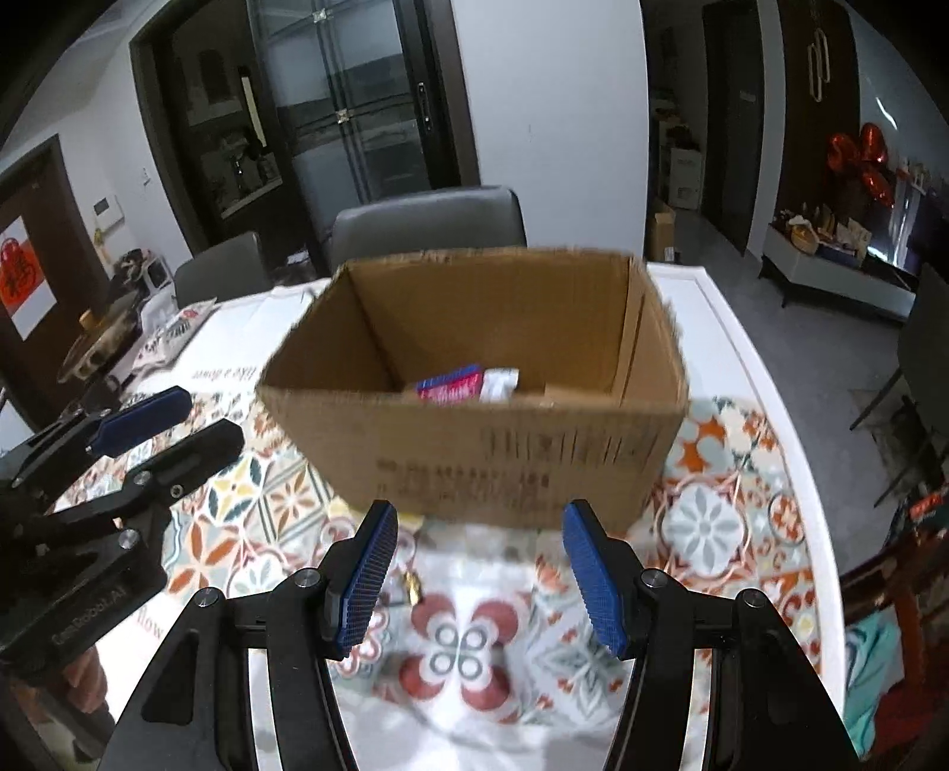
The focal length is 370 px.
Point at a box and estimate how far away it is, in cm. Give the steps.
Position in the image: (585, 327)
Endpoints: (465, 521), (480, 251)
Size in pixels = √((480 - 465)² + (521 - 251)²) = 270 px
True size ≈ 19.6 cm
Distance from the camera = focal length · true size / size in pixels = 370 · 19.6 / 270 = 26.9 cm
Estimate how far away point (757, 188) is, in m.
1.563
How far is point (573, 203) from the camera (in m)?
1.109
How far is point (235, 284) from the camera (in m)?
0.724
